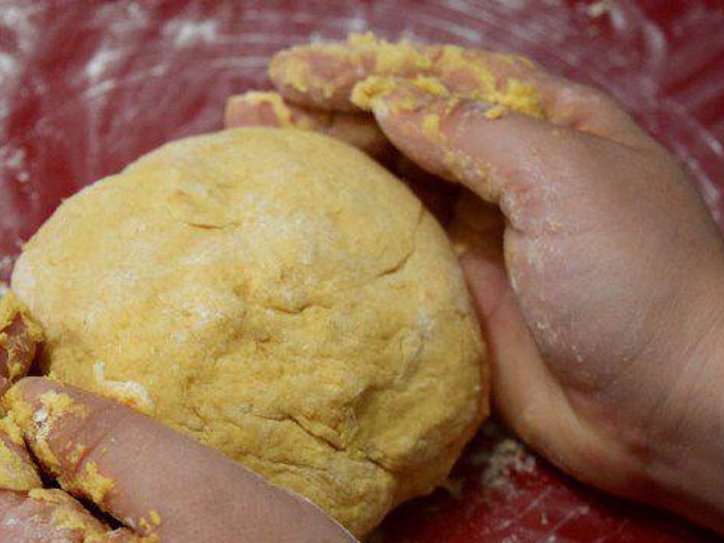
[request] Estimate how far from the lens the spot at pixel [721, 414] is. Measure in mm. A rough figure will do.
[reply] Close to 420 millimeters.
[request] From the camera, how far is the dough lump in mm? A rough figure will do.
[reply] I'd say 408 millimeters.
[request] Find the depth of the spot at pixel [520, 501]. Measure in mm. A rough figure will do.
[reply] That's 463 millimeters.
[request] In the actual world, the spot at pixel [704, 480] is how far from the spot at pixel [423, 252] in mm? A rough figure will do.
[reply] I'd say 111 millimeters.
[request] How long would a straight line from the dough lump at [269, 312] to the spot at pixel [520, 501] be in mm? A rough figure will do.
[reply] Straight line: 116 millimeters.
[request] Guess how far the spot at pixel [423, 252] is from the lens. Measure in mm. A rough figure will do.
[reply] It's roughly 433 millimeters from the lens.
